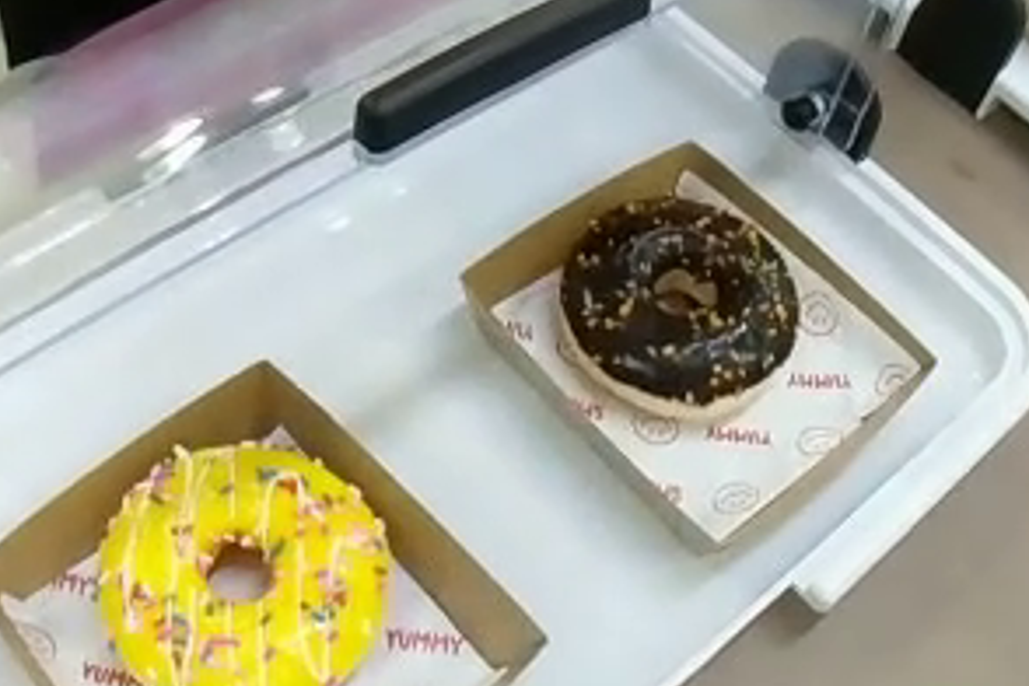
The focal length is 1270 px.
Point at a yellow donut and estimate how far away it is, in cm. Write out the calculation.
Pixel: (236, 659)
Edge pixels: (99, 582), (386, 582)
Size in pixels = 386 - 99 = 287 px
Actual size ≈ 9.3 cm
Distance = focal length · actual size / size in pixels = 1270 · 9.3 / 287 = 41.2 cm
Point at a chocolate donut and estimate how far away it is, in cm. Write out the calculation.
Pixel: (680, 309)
Edge pixels: (561, 308), (796, 308)
Size in pixels = 796 - 561 = 235 px
Actual size ≈ 9.1 cm
Distance = focal length · actual size / size in pixels = 1270 · 9.1 / 235 = 49.2 cm
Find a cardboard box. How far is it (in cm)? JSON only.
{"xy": [540, 246], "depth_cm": 49.8}
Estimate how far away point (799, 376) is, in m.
0.50
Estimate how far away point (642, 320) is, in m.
0.47
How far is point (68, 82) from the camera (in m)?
0.32
